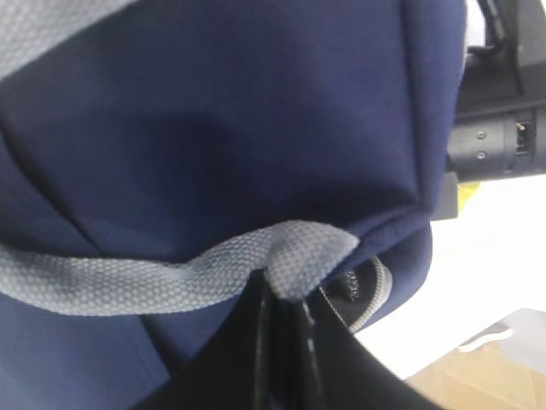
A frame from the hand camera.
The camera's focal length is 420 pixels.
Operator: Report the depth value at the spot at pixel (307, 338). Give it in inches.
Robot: 3 inches
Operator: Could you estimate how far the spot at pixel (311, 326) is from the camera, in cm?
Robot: 9 centimetres
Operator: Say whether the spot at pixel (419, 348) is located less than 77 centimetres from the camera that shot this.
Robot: Yes
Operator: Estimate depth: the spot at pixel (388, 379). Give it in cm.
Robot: 7 centimetres
